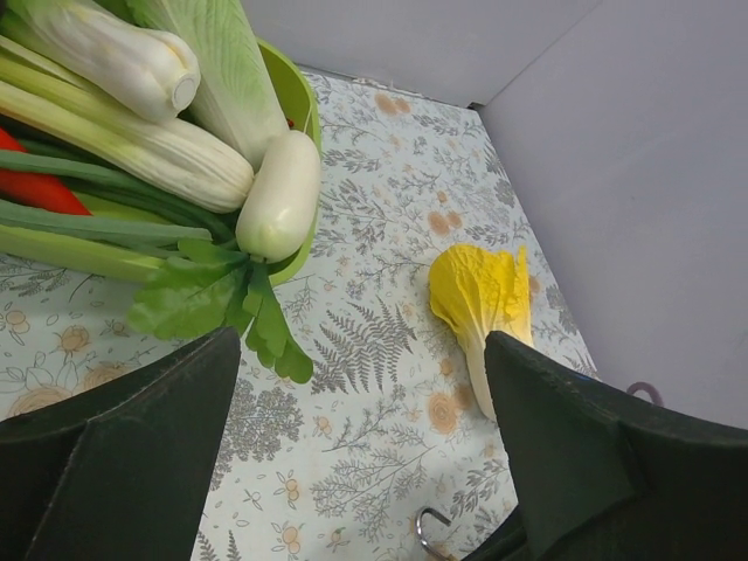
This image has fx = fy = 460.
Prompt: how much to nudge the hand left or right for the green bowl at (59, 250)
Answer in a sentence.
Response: The arm's lateral step to align the jaws with the green bowl is 19.2 cm to the left.

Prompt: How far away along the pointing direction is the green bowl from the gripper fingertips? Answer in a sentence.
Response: The approach-axis offset between the TCP and the green bowl is 11.6 cm.

